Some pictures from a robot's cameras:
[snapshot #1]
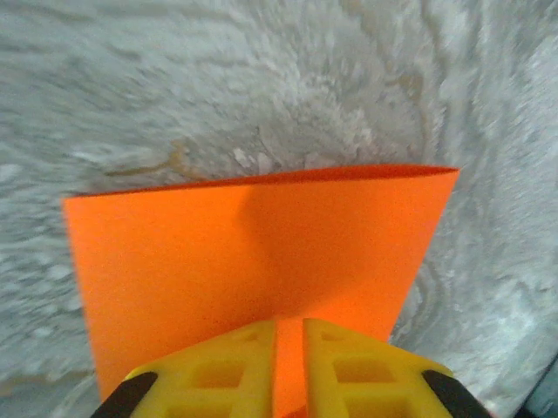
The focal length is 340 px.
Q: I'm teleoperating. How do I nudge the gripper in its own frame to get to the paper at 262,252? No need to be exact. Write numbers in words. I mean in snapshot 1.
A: Left: six millimetres, up: twenty-seven millimetres, forward: one millimetre
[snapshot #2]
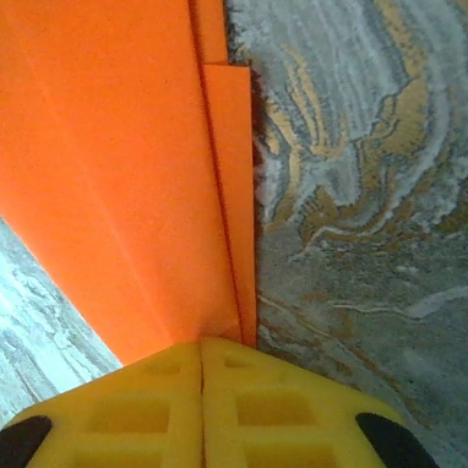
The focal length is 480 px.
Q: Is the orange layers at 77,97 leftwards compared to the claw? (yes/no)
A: Yes
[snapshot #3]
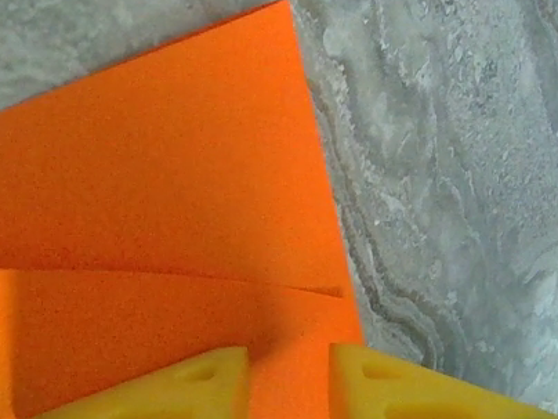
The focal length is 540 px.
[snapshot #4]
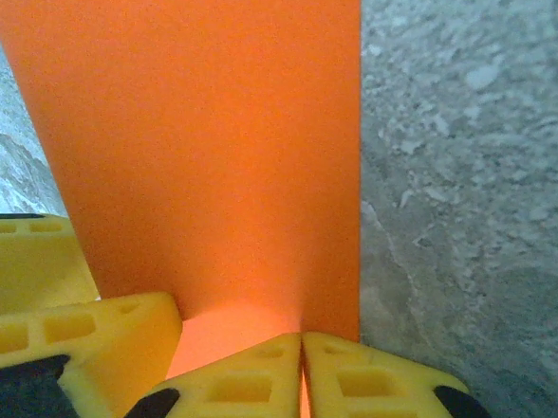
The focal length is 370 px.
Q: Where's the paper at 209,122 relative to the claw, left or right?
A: Left
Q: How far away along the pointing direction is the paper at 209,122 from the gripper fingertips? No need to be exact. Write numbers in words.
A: Seven millimetres
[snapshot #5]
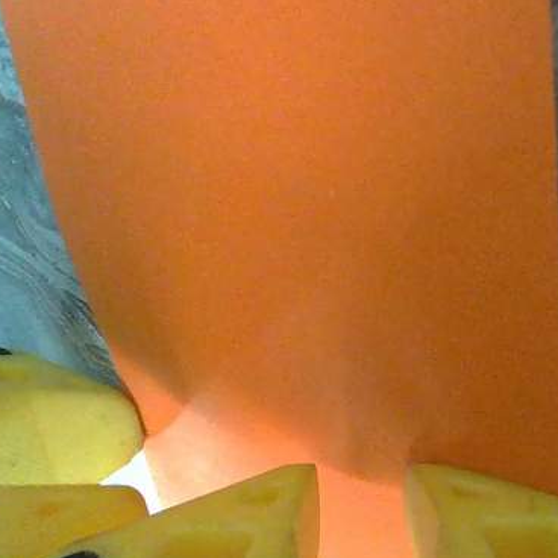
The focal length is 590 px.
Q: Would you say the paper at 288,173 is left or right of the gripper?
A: Left
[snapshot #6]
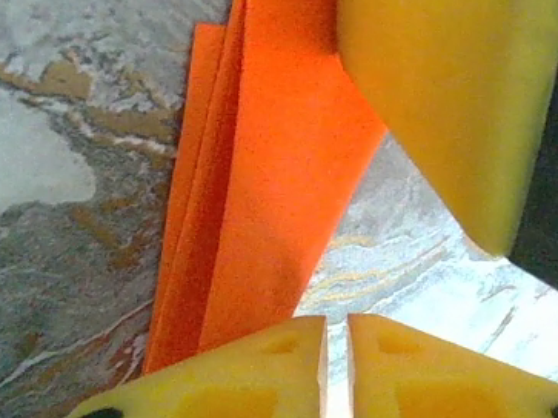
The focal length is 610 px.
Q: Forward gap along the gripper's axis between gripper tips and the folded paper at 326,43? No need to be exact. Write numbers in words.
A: Sixteen millimetres
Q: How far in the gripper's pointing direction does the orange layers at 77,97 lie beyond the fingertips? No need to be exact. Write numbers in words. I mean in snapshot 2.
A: Ten millimetres
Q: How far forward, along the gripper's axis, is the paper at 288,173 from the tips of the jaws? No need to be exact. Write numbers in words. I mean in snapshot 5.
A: Eleven millimetres
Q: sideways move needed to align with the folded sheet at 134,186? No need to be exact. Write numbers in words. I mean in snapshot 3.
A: Left: twenty-one millimetres
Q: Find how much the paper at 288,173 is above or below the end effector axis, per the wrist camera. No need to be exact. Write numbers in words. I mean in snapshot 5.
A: Up: forty-eight millimetres
